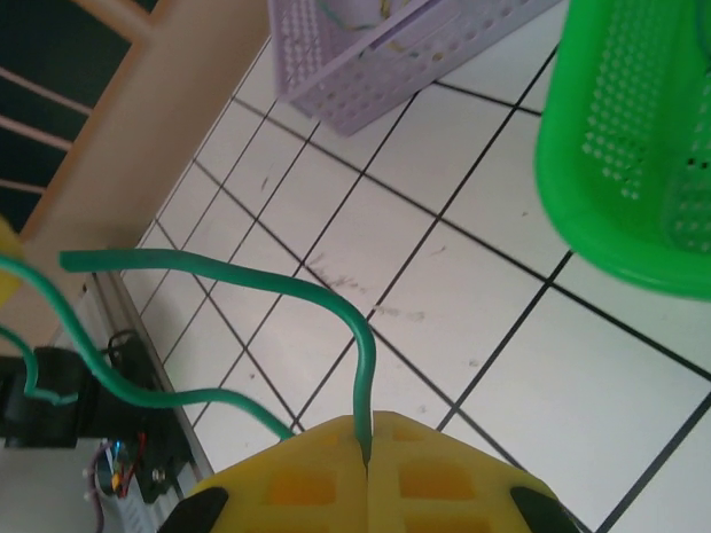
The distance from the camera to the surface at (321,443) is 77mm.
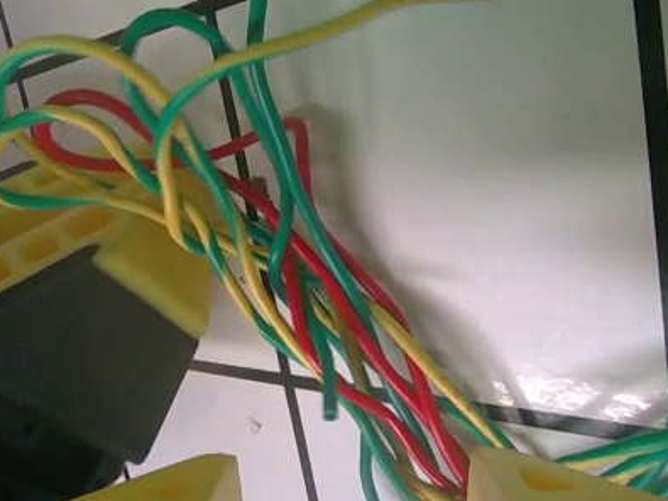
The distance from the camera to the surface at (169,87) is 180mm.
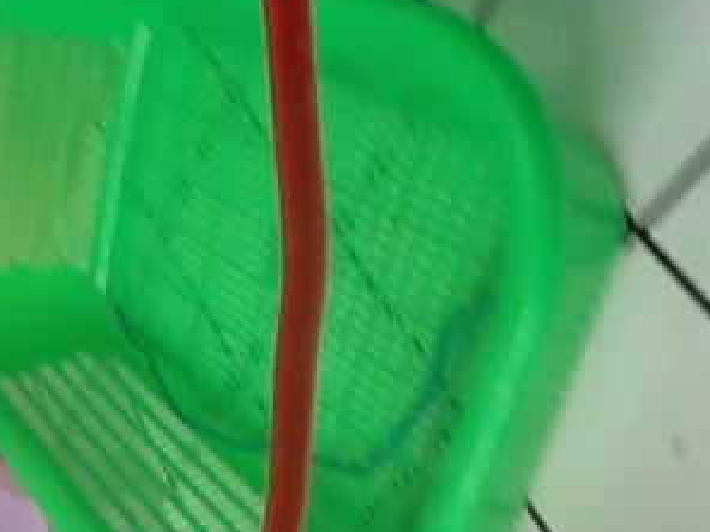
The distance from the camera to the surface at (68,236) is 539mm.
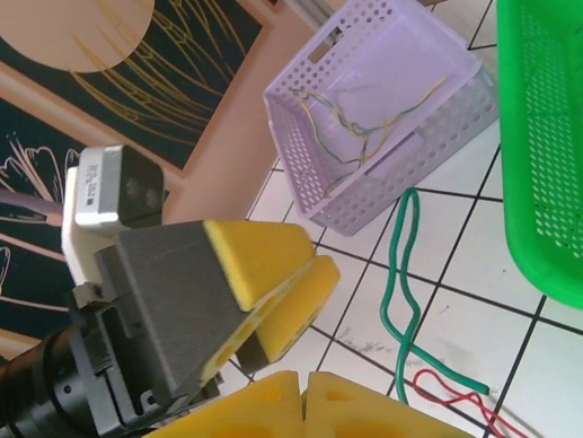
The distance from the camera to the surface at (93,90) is 688mm.
